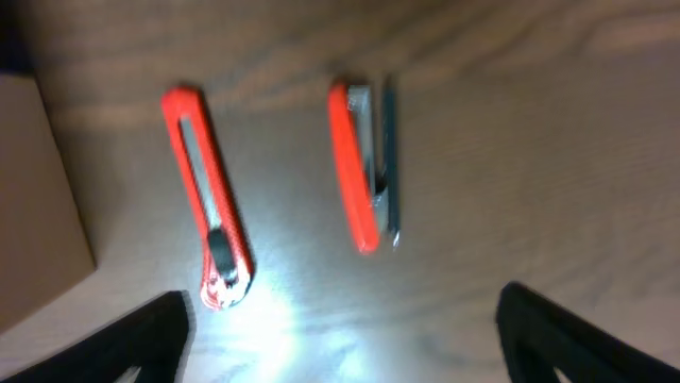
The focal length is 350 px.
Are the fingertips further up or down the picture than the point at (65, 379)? In the picture, the fingertips appear further up.
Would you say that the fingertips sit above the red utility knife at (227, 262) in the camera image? No.
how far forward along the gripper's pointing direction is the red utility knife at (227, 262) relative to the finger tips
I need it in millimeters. 118 millimeters from the fingertips.
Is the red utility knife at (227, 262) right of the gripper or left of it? It's left for the red utility knife at (227, 262).
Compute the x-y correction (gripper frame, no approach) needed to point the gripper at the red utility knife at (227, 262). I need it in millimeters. It's 74 millimeters left and 69 millimeters down in the gripper's frame.
